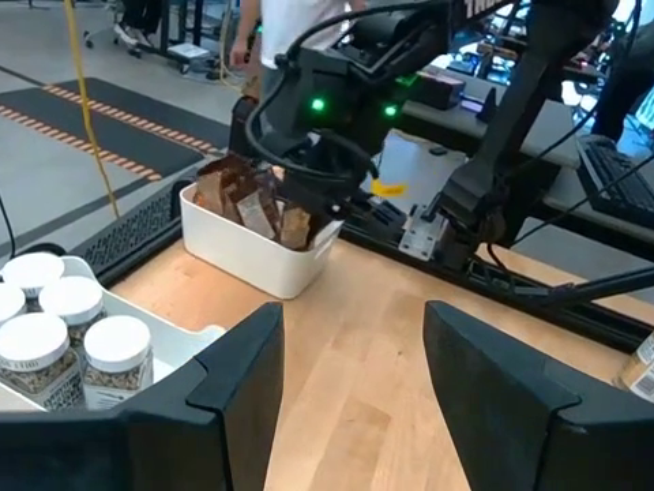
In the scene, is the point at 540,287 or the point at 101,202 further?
the point at 101,202

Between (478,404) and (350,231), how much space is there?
2.091 feet

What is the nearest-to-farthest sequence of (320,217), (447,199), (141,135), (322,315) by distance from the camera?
(320,217), (322,315), (447,199), (141,135)

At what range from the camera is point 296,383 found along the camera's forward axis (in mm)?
458

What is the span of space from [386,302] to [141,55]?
4597 millimetres

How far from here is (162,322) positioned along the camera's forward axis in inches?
16.05

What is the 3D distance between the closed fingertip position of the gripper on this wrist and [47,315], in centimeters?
29.7

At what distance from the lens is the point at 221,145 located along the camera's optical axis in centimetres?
296.4

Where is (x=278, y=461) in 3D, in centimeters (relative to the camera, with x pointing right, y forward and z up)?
(-4.3, 38.3, -19.0)

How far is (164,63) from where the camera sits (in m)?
4.267

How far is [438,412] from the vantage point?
471 mm

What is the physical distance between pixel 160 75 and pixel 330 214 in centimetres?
404.2

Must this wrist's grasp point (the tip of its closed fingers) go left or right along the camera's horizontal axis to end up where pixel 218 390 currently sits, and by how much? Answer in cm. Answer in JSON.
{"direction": "left", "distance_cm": 2.1}

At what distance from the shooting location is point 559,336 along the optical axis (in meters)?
0.635

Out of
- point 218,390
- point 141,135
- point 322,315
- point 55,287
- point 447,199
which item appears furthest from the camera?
point 141,135

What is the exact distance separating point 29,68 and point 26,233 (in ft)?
7.537

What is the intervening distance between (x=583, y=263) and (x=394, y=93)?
695 mm

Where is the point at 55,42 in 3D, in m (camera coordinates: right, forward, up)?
(-2.538, 3.994, 1.890)

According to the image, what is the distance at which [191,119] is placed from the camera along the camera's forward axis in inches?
127.57

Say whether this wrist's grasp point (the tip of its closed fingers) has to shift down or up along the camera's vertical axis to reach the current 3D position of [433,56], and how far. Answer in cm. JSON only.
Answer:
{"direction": "up", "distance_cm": 18.8}

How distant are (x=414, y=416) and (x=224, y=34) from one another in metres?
4.739

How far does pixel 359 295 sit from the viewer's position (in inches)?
23.89

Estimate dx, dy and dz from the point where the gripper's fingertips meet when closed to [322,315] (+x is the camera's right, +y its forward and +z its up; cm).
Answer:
(-1.2, 44.5, -6.8)

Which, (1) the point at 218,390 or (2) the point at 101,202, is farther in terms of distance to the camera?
(2) the point at 101,202

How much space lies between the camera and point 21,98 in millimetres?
2892

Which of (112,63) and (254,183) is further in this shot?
(112,63)

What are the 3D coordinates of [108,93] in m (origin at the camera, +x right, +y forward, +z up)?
(-1.675, 3.302, 1.164)
